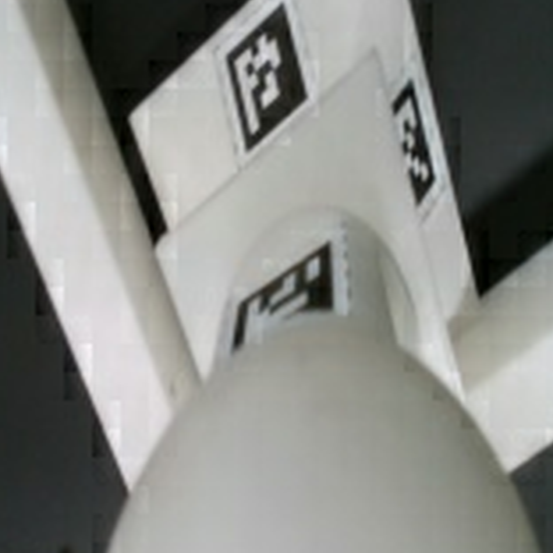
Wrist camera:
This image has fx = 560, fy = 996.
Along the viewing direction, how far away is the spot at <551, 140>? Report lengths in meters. 0.182m, roughly.
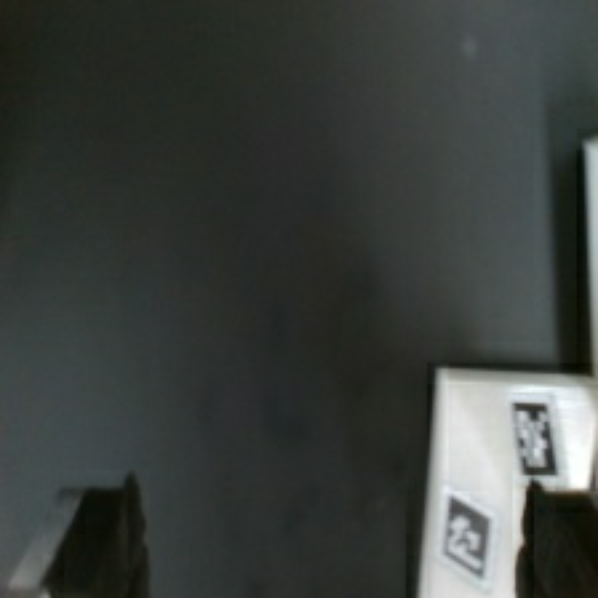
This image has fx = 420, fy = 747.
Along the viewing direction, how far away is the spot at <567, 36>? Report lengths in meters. 0.193m, roughly.
